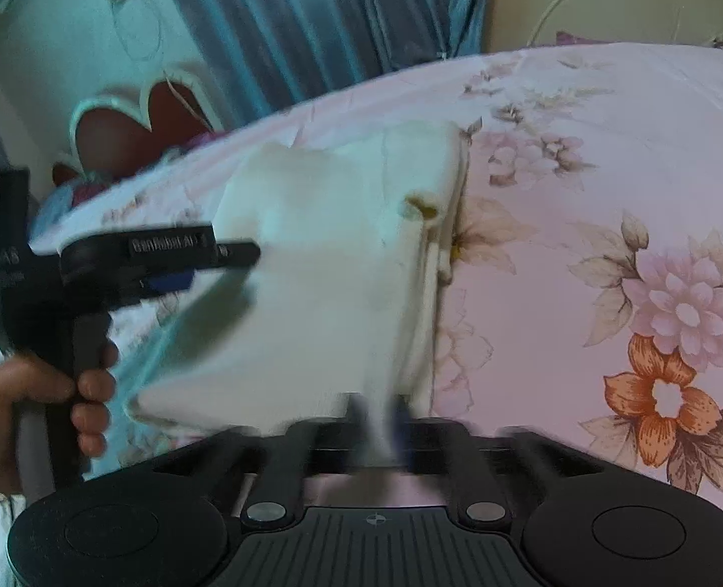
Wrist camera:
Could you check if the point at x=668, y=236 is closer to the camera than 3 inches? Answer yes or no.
No.
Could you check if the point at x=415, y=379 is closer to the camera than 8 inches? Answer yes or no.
Yes.
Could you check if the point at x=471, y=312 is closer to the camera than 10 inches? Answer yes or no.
Yes.
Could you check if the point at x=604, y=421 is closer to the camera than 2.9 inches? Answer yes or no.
No.
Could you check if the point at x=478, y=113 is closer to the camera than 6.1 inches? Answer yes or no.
No.
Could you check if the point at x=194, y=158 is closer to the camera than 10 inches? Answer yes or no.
No.
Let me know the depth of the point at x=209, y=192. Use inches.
The depth is 17.2 inches.
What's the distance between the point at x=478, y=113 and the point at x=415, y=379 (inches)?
About 12.5 inches apart.
